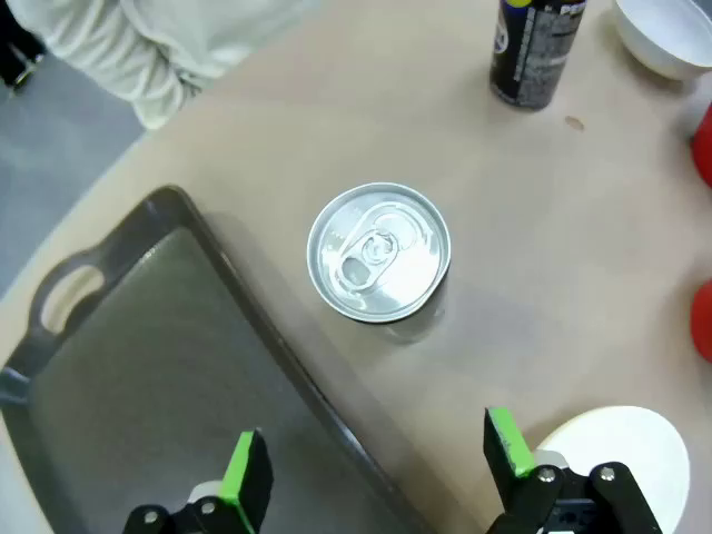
Does the camera see the dark brown rectangular plastic tray at <135, 368> from a shorter distance than pixel <221, 85>? True or false?
true
Checking: how far is the table at <534, 223> from the dark brown rectangular plastic tray at <135, 368>?
approx. 287 mm
Let me know whether the table at <534, 223> is farther from the camera than 100 mm. True or false?
true
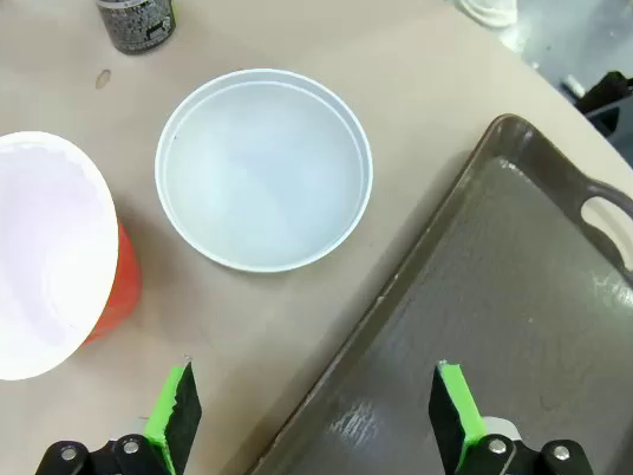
Checking: how far is pixel <119, 194> from pixel <373, 31>?
approx. 218 mm
Let me know whether pixel <294, 140> is farther from the camera than 500 mm. True or false?
false
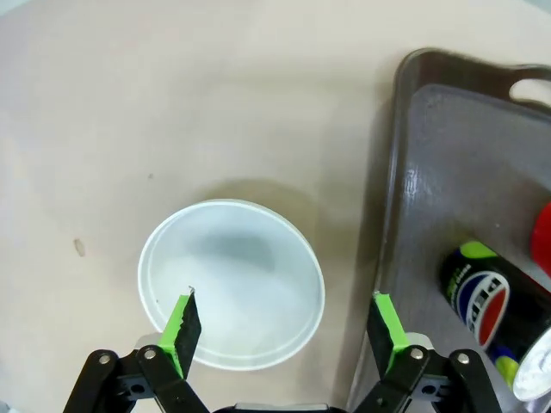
Checking: how far is the grey-blue bowl at <231, 275> from pixel <219, 323>?
approx. 42 mm
Let me know whether the grey-blue bowl at <231, 275> is farther from the camera than 110 mm. True or false?
true
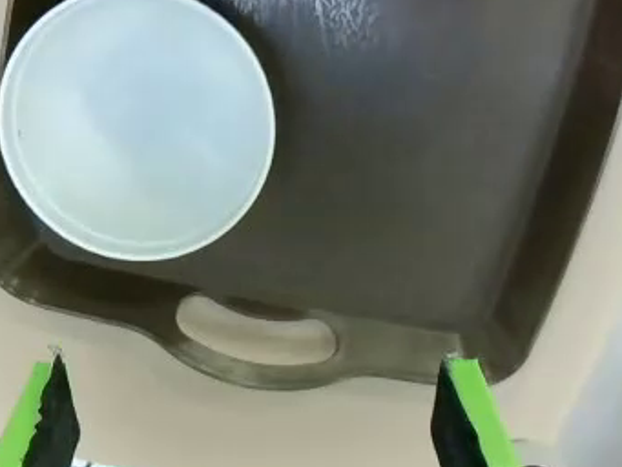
Checking: how far is pixel <495, 250> from the grey-blue bowl at <135, 124>?
approx. 195 mm
Let me know whether the grey-blue bowl at <135, 124> is farther from the camera than 580 mm. True or false?
false
